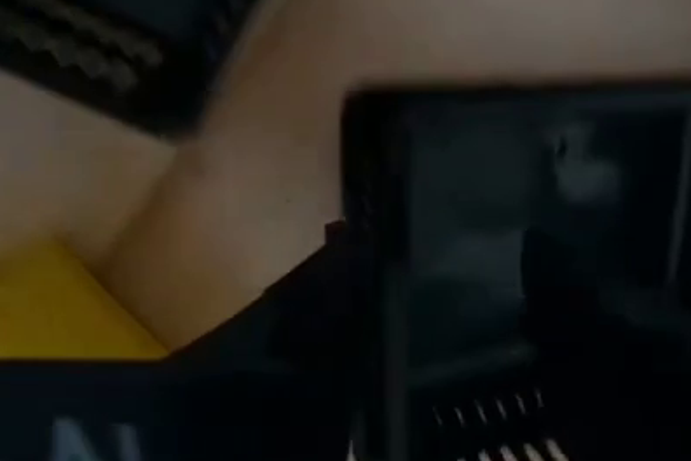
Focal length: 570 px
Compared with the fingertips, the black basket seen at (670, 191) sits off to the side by 8.6 cm right.
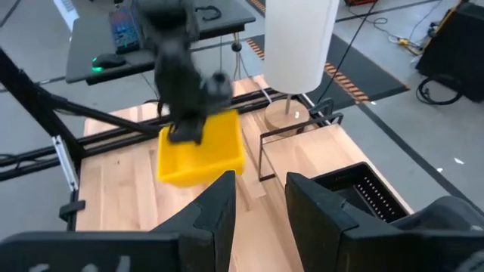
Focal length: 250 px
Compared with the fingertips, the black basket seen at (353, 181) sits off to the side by 20.4 cm right.
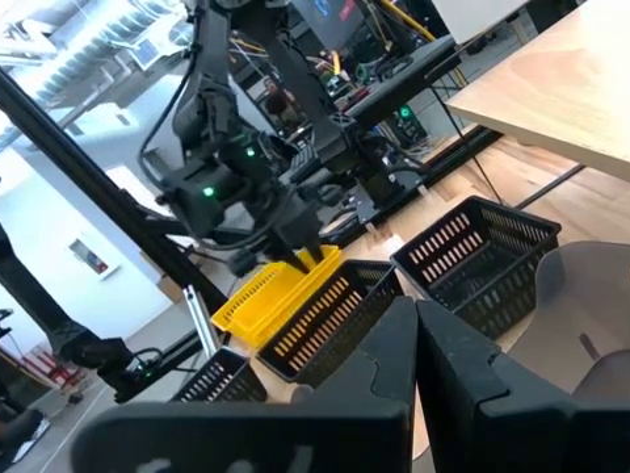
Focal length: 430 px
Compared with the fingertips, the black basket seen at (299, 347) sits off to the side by 9.8 cm left.
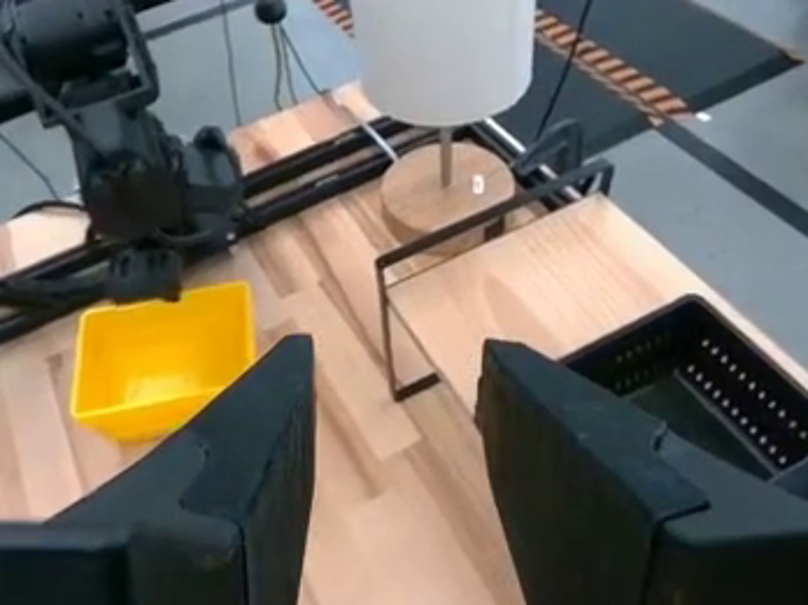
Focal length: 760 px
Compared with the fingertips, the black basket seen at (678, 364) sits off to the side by 20.7 cm right.
